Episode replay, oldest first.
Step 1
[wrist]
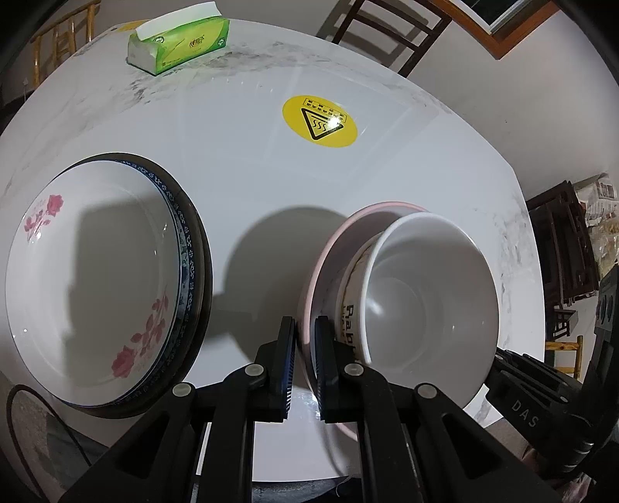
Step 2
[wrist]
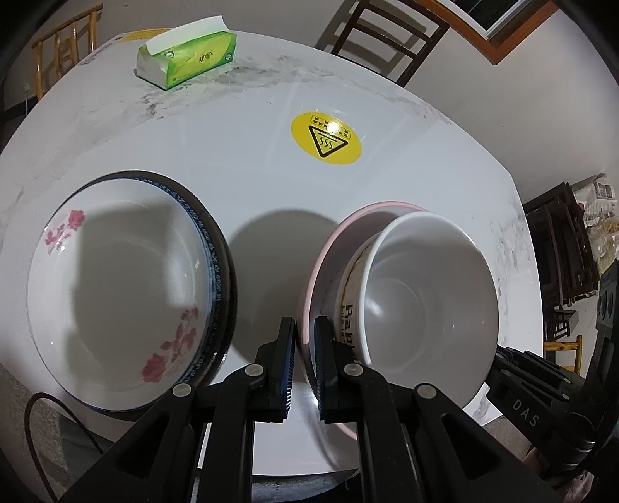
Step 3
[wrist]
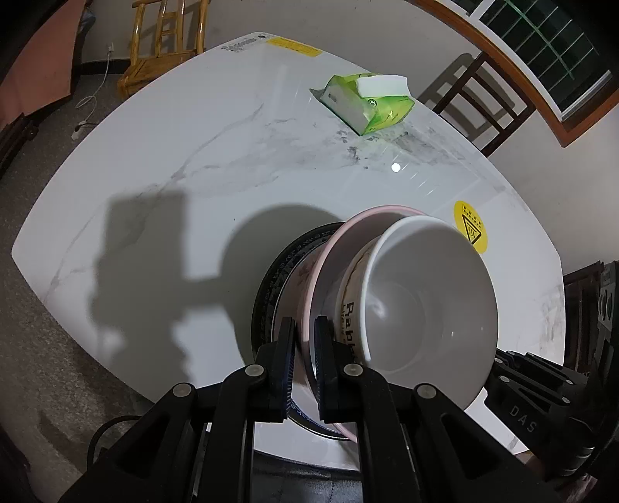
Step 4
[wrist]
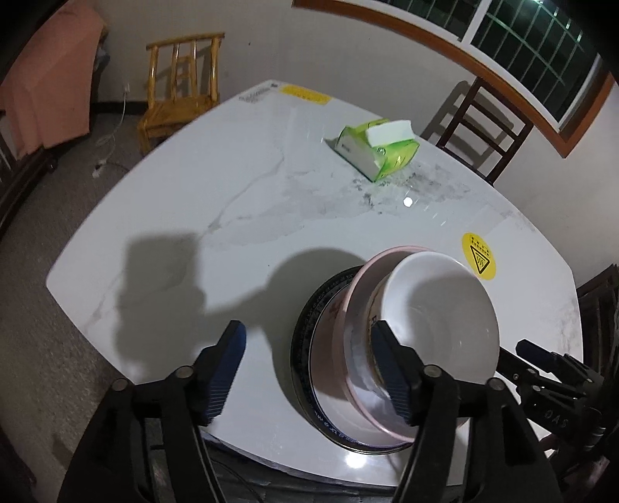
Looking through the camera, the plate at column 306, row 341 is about 8 in away.
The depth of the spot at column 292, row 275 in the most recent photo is 10 in.
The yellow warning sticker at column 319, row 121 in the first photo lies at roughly 10 in from the camera.
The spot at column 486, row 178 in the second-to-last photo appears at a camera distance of 17 in.
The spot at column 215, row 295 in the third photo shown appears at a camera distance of 8 in.
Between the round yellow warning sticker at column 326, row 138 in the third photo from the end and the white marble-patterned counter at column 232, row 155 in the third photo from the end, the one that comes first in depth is the white marble-patterned counter.
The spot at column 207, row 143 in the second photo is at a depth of 9 in.
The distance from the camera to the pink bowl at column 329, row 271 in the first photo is 5 in.
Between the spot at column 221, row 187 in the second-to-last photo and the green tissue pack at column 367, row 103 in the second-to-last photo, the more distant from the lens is the green tissue pack at column 367, row 103 in the second-to-last photo.
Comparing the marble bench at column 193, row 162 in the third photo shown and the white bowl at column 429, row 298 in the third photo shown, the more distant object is the marble bench.
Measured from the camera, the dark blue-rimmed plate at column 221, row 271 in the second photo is 6 in away.
